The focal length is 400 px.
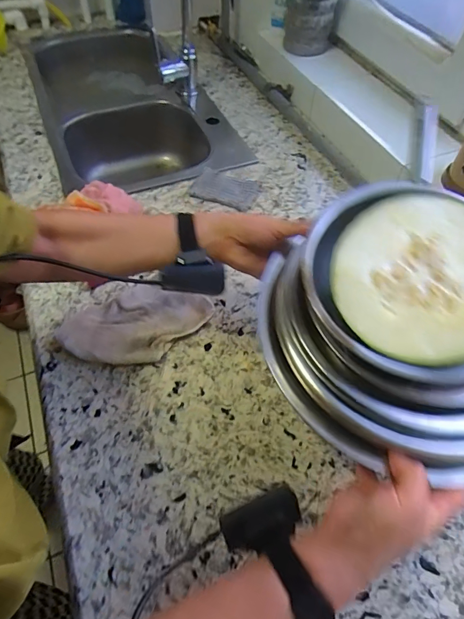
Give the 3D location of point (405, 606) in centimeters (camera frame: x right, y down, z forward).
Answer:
(16.7, 28.6, 38.4)

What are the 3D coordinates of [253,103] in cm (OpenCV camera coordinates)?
(4.8, -47.3, 91.5)

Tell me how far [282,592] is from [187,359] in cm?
30.0

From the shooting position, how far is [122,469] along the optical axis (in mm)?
452

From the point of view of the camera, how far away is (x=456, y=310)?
31.4cm

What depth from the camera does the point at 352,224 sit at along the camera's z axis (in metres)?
0.36

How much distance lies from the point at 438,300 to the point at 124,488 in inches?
14.59

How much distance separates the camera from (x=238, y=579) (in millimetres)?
299

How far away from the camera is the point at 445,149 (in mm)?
720

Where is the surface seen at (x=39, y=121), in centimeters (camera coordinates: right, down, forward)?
(-41.2, -40.2, 85.1)

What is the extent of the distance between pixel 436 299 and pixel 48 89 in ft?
3.53

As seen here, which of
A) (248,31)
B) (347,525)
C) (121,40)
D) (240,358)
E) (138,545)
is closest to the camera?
(347,525)

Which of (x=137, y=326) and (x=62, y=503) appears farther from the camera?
(x=137, y=326)

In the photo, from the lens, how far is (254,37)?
98.7 centimetres

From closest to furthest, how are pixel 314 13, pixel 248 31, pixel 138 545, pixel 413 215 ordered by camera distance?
pixel 413 215 < pixel 138 545 < pixel 314 13 < pixel 248 31

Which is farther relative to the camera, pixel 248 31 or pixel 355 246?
pixel 248 31

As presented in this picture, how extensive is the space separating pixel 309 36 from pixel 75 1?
72.1 cm

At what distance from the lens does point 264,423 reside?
0.49 m

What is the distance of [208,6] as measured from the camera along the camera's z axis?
3.479ft

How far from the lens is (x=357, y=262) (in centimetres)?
34.7

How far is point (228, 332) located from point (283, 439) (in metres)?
0.16

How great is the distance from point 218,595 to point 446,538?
269mm

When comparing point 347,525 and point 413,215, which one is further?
point 413,215
